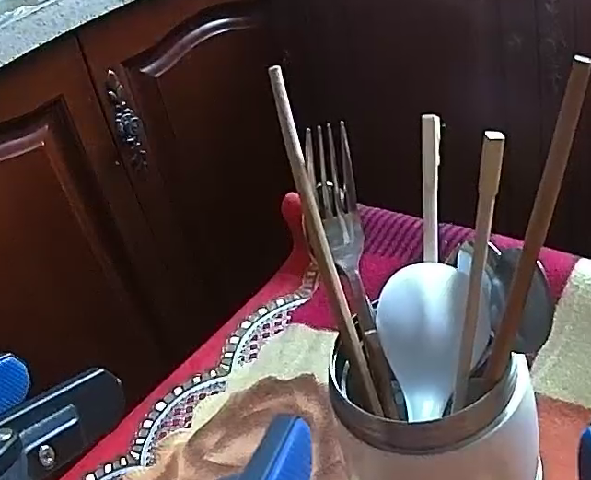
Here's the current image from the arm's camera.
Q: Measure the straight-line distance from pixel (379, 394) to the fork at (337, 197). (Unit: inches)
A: Approximately 3.7 in.
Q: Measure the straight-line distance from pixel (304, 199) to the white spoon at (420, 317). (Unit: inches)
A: Approximately 2.9 in.
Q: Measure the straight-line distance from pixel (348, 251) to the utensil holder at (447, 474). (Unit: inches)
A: Approximately 4.3 in.
